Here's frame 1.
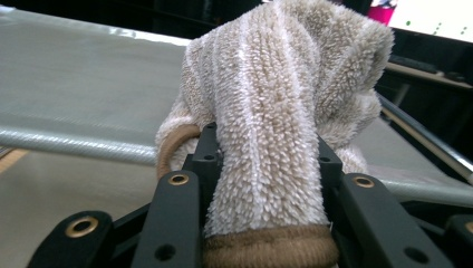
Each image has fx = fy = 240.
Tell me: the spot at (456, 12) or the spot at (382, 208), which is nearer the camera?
the spot at (382, 208)
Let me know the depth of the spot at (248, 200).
6.9 centimetres
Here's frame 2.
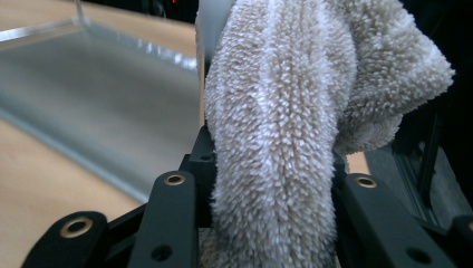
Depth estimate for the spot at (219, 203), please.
7.2 centimetres
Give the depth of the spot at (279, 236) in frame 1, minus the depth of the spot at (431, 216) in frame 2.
-96.7 centimetres
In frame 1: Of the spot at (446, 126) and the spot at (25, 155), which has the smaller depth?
the spot at (25, 155)
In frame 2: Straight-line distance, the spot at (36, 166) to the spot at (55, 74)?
18.4 centimetres
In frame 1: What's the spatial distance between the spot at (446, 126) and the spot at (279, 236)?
217.3 centimetres
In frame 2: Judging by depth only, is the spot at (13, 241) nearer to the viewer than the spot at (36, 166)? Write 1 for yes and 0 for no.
1
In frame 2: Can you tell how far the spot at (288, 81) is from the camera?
7.0 centimetres
